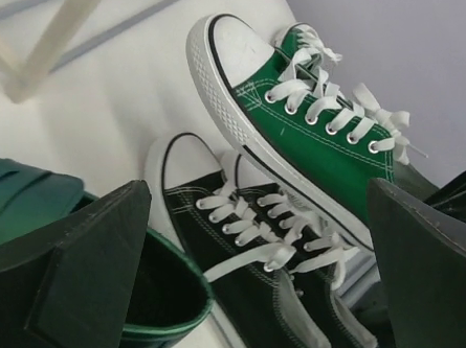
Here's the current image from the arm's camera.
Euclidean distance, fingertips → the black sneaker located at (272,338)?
Something like 26.3 cm.

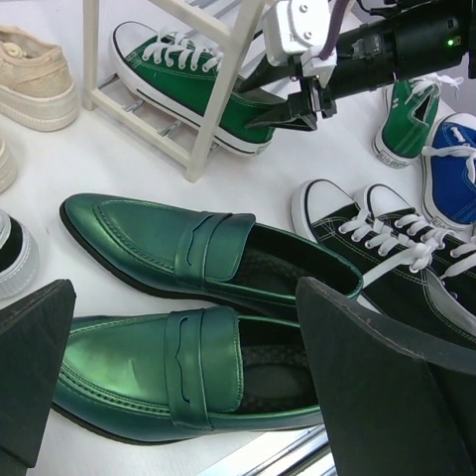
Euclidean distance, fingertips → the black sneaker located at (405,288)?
Something like 34.3 cm.

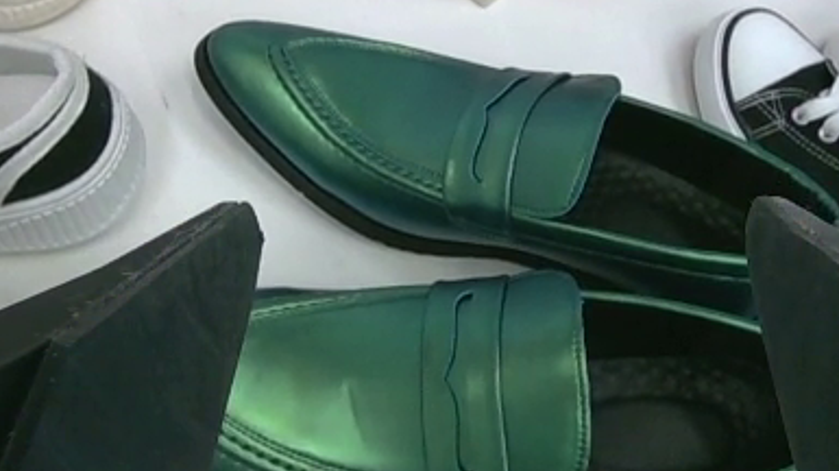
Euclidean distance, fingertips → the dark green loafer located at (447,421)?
Something like 17.6 cm.

